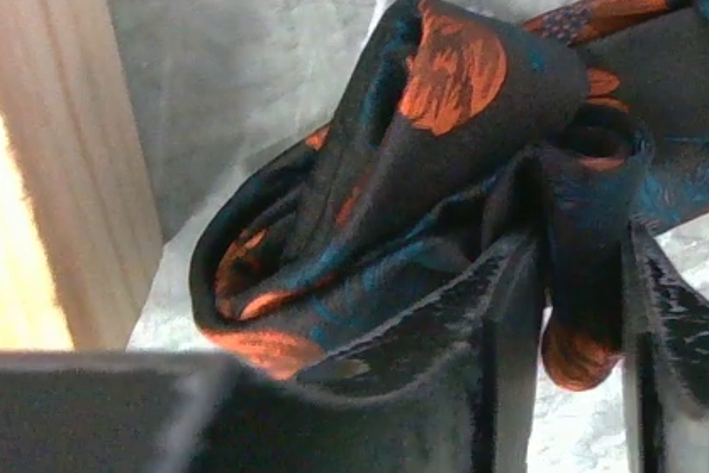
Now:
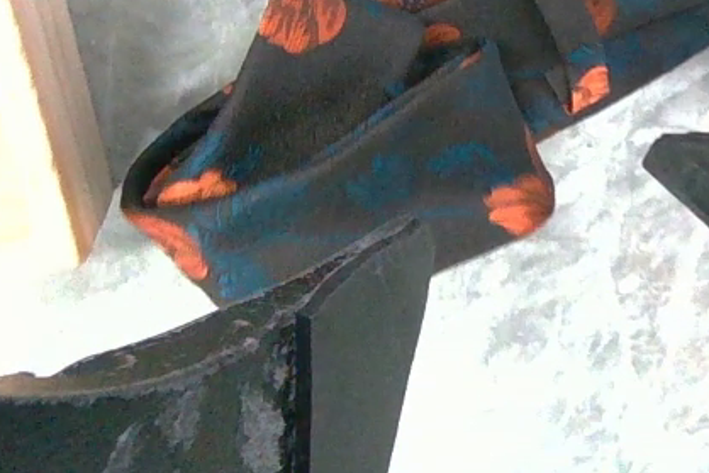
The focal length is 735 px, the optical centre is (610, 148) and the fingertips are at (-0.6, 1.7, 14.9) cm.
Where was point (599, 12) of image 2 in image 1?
out of view
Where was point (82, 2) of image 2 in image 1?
[130, 12]
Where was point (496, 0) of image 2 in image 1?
[673, 42]
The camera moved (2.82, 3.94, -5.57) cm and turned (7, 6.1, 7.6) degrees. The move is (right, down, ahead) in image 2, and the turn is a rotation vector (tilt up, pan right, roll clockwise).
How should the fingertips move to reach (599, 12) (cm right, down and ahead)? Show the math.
Match in image 1: out of view, so can't triangulate
Depth by eye: about 22.5 cm
Right of the camera = (x - centre x) * depth / focal length = (599 - 610) * 22.5 / 735 = -0.3 cm
Down from the camera = (y - centre y) * depth / focal length = (12 - 148) * 22.5 / 735 = -4.2 cm
Offset = (right, down, depth) - fingertips = (-0.3, -4.2, 22.5) - (-0.6, 1.7, 14.9) = (0.3, -5.9, 7.6) cm
Is that point where the fingertips would close? no
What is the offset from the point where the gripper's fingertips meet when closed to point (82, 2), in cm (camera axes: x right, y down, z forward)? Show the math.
Match in image 1: (130, 12)
Lens distortion: small
Without the rotation = (130, 12) rotated by (-7, -6.1, -7.6) degrees = (6, 170)
Parallax in y = 170 - 2 = 168 px
Pixels from centre = 170 - 148 = 22 px
Depth = (focal length * move down - pixels from centre * move ahead) / parallax = (735 * 3.94 - 22 * (-5.57)) / 168 = (2895.9 - (-122.54)) / 168 = 3018.44 / 168 = 18.0 cm
Right of the camera: about -13.1 cm
Down from the camera: about -3.6 cm
Offset = (right, down, depth) - fingertips = (-13.1, -3.6, 18.0) - (-0.6, 1.7, 14.9) = (-12.5, -5.3, 3.1) cm
Is that point where the fingertips would close? no
